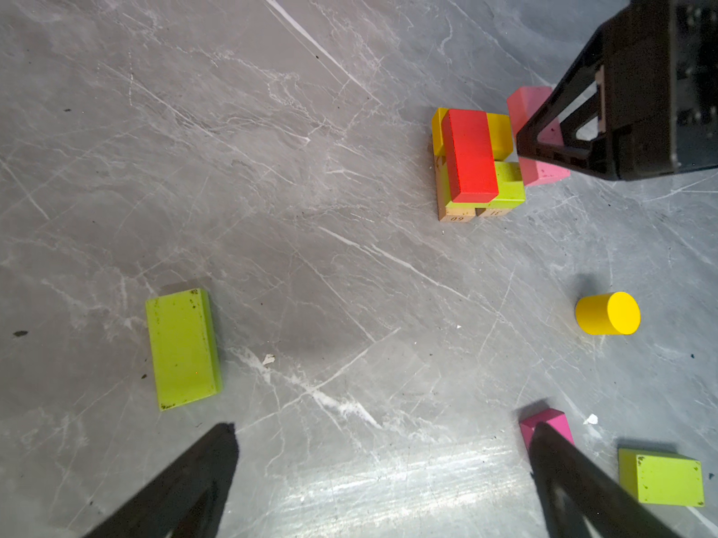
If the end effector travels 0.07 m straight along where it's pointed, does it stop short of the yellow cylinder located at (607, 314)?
yes
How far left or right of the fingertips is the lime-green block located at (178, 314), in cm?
left by 12.0 cm
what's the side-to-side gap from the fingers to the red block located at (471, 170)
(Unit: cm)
right by 6.2 cm
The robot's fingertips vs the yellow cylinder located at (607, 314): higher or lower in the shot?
lower
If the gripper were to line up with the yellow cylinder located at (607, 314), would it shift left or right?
right
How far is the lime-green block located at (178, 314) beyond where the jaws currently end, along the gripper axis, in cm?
9.0 cm
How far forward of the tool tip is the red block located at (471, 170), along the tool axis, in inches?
5.9 in
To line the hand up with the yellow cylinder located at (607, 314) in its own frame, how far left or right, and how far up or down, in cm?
right by 16.9 cm / down by 4.3 cm
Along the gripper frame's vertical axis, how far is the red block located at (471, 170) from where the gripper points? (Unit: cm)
up by 4.9 cm
